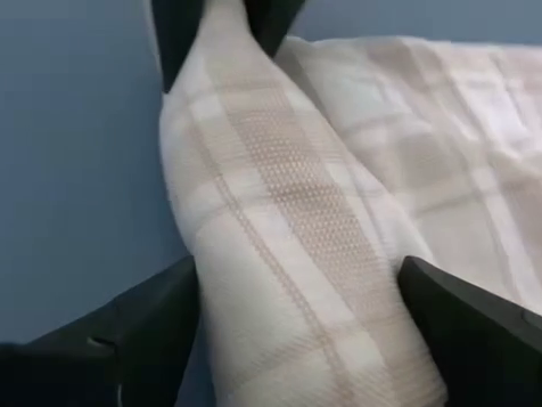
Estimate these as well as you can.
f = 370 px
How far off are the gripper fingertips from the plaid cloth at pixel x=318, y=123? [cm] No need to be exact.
5

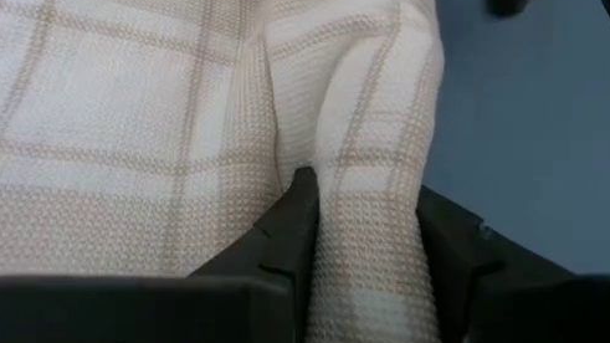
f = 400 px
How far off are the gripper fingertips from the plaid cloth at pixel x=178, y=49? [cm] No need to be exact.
8

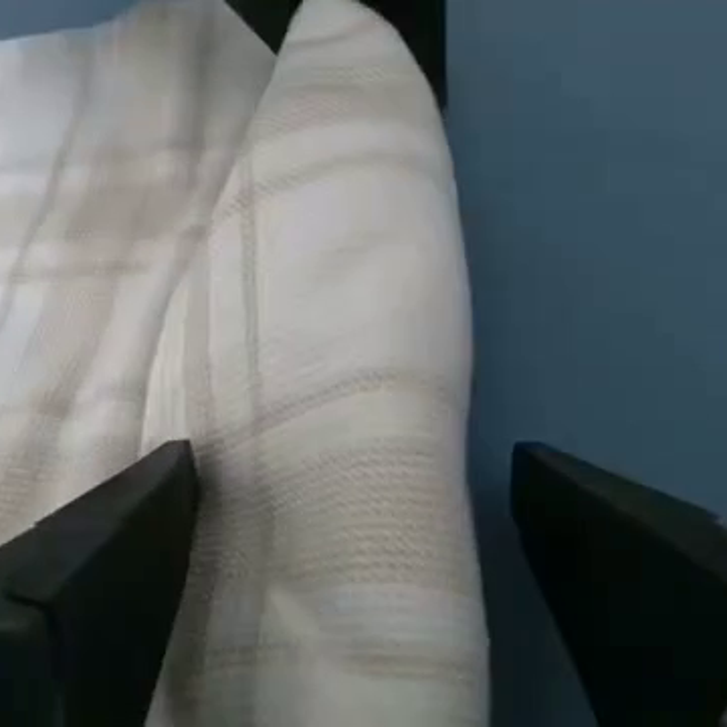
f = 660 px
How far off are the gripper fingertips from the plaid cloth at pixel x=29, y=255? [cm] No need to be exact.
10

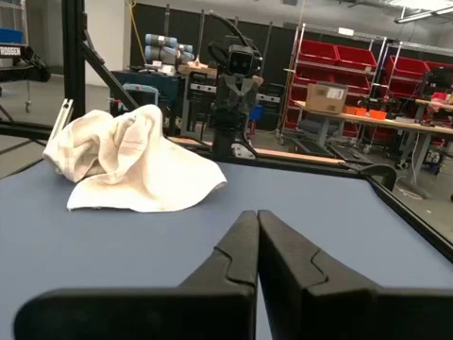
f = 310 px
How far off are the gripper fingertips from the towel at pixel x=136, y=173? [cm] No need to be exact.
45

